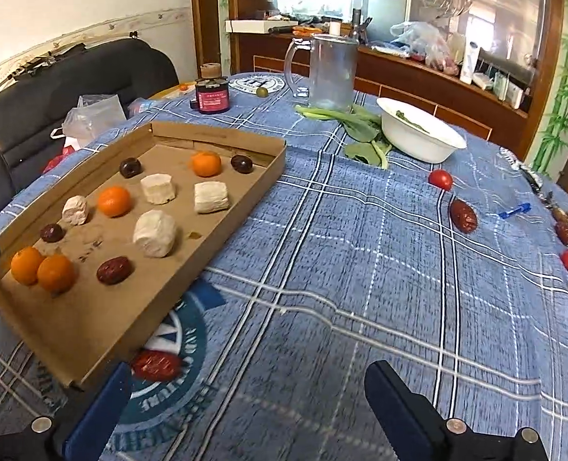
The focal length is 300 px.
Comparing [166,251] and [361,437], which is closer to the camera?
[361,437]

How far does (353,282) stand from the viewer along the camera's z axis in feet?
0.77

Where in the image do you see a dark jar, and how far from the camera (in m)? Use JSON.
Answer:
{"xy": [211, 96], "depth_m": 0.461}

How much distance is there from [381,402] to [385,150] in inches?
15.08

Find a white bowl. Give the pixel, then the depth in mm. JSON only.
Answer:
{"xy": [423, 136], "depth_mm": 363}

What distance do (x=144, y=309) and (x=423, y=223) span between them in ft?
0.92

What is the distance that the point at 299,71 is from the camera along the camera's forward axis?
1051mm

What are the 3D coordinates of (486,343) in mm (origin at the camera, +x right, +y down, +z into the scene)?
(176, 86, 198)

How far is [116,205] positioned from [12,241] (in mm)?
126

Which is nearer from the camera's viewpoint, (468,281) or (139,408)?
(139,408)

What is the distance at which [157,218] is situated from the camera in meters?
0.22

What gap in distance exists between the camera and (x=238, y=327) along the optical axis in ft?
0.64

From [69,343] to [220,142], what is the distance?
0.908ft

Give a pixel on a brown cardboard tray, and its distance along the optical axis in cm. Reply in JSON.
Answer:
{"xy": [248, 204], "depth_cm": 26.7}

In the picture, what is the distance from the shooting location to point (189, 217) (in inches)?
10.71

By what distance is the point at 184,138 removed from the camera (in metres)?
0.37

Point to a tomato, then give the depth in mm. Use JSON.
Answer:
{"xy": [441, 180], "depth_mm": 348}

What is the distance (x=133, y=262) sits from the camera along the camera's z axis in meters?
0.23

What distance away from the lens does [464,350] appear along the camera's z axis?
0.633ft

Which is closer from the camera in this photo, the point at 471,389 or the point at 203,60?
the point at 471,389

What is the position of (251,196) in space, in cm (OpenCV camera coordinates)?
(-2.9, -3.1, 26.8)

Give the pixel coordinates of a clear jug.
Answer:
(333, 71)

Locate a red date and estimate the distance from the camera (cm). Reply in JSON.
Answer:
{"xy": [155, 365], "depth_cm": 15.5}
